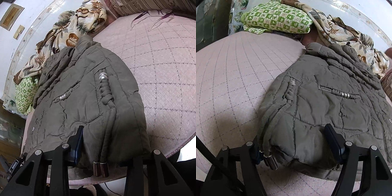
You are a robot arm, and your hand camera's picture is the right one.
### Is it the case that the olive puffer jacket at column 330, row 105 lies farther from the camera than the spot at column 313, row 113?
Yes

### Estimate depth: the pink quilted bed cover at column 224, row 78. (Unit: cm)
15.9 centimeters

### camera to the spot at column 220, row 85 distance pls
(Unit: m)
0.143 meters

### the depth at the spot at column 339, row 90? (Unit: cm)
19.6 centimeters

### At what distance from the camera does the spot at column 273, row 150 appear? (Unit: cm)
8.4 centimeters

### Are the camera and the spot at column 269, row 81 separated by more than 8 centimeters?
Yes

